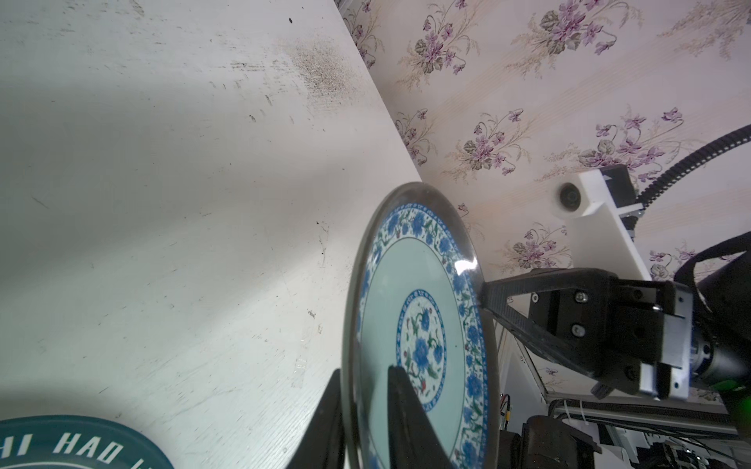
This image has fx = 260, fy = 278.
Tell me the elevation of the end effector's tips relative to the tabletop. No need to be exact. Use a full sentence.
The tool tip's height over the tabletop is 182 mm.
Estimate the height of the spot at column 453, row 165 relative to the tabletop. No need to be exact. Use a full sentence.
The spot at column 453, row 165 is 33 mm above the tabletop.
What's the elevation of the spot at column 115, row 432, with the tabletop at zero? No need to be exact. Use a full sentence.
The spot at column 115, row 432 is 19 mm above the tabletop.
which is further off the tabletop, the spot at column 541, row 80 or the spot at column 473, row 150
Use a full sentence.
The one that's higher is the spot at column 541, row 80.
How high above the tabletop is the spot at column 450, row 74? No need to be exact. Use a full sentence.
The spot at column 450, row 74 is 106 mm above the tabletop.
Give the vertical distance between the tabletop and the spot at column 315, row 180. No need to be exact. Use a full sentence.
The spot at column 315, row 180 is 0 mm above the tabletop.
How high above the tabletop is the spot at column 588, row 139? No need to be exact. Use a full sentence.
The spot at column 588, row 139 is 256 mm above the tabletop.
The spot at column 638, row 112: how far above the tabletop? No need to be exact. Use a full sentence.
The spot at column 638, row 112 is 320 mm above the tabletop.
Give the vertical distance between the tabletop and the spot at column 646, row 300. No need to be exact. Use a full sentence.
Measured up from the tabletop, the spot at column 646, row 300 is at 256 mm.
